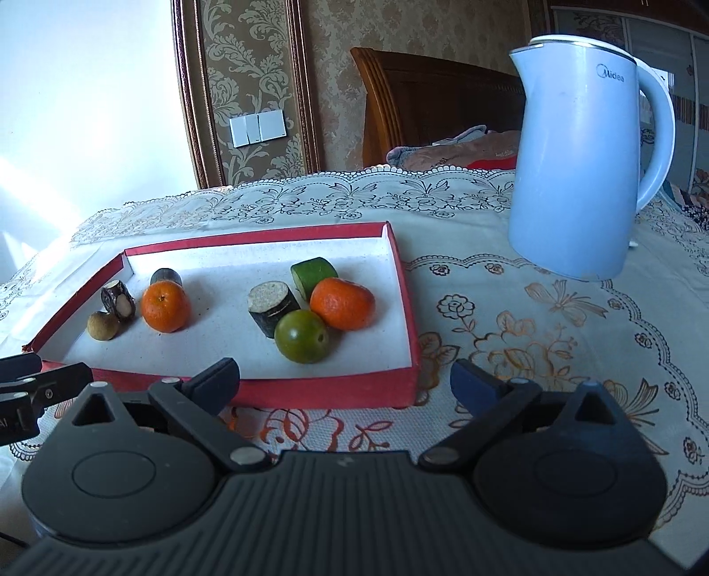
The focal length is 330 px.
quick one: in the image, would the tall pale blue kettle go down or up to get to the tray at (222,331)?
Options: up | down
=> down
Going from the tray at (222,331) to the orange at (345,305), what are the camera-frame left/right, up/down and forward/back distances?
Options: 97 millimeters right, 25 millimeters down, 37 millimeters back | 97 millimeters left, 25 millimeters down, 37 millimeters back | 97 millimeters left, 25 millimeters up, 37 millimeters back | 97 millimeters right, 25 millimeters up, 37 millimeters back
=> 97 millimeters right, 25 millimeters up, 37 millimeters back
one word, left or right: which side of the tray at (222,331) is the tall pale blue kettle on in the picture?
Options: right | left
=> right
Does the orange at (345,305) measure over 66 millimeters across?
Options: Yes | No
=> No
